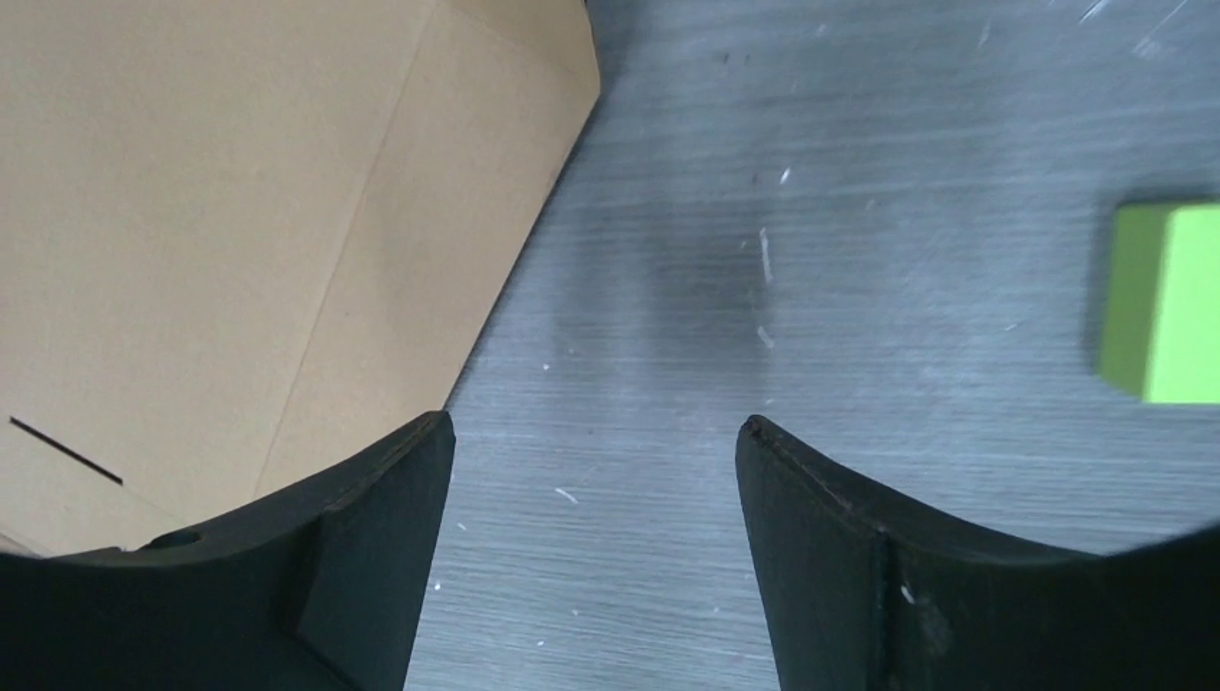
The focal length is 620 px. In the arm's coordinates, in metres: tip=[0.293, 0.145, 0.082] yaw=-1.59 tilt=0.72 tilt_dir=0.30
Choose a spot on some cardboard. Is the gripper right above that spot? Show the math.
Cardboard: at (281, 161)
Going straight down, the gripper lands at: (647, 365)
Offset right in the image: about -0.139 m
Offset up in the image: about 0.072 m
Image right, in the arm's axes = (cos(yaw), sin(yaw)) = (cos(-1.59), sin(-1.59)) = (-0.019, -1.000)
Image up, in the arm's axes = (-sin(yaw), cos(yaw)) = (1.000, -0.019)
Move = offset right * image right + offset up * image up = -0.139 * (-0.019, -1.000) + 0.072 * (1.000, -0.019) = (0.075, 0.138) m
New position = tip + move = (0.293, 0.145) + (0.075, 0.138) = (0.368, 0.283) m
Distance to move = sqrt(0.075^2 + 0.138^2) = 0.157 m
Lined up (within 0.02 m)? 0.157 >= 0.02, so no
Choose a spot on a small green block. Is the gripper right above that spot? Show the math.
Small green block: at (1163, 310)
Going straight down, the gripper lands at: (647, 365)
Offset right in the image: about 0.136 m
Offset up in the image: about 0.027 m
Image right, in the arm's axes = (cos(yaw), sin(yaw)) = (cos(-1.59), sin(-1.59)) = (-0.019, -1.000)
Image up, in the arm's axes = (-sin(yaw), cos(yaw)) = (1.000, -0.019)
Move = offset right * image right + offset up * image up = 0.136 * (-0.019, -1.000) + 0.027 * (1.000, -0.019) = (0.024, -0.137) m
New position = tip + move = (0.293, 0.145) + (0.024, -0.137) = (0.317, 0.008) m
Distance to move = sqrt(0.024^2 + (-0.137)^2) = 0.139 m
Lined up (within 0.02 m)? 0.139 >= 0.02, so no
